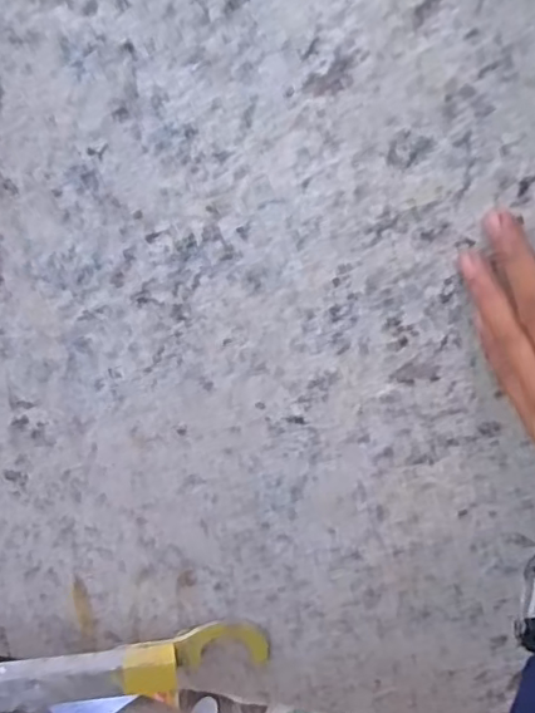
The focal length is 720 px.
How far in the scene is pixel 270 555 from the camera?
0.61 metres

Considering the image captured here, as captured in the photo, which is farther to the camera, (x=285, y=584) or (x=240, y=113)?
(x=285, y=584)

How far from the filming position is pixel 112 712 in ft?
2.81

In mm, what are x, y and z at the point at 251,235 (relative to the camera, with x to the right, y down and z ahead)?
(-11, -66, 440)

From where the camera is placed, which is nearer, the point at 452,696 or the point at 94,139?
the point at 94,139

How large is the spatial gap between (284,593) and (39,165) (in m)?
0.42

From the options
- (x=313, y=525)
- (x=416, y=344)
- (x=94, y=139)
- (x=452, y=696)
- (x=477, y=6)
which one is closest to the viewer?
(x=477, y=6)

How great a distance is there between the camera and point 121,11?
0.38 metres

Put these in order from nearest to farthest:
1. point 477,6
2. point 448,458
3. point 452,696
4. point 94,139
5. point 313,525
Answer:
1. point 477,6
2. point 94,139
3. point 448,458
4. point 313,525
5. point 452,696

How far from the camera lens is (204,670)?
2.439 feet

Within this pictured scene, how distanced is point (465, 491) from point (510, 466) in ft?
0.12

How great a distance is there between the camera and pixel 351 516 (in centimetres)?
57.6

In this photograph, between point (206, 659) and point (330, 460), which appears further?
point (206, 659)

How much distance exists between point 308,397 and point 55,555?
0.32 metres

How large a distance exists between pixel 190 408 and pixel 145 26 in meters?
0.24

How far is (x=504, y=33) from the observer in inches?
14.67

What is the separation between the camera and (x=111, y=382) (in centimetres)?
51.4

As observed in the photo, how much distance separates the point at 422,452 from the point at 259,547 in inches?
6.74

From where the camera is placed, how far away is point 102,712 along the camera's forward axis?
0.85 metres

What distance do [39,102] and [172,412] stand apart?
220mm

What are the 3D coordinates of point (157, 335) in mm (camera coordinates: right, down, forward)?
(-74, -12, 485)

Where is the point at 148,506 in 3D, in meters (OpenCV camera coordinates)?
(-0.100, 0.127, 0.586)

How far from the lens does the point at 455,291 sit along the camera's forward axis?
45.1 cm
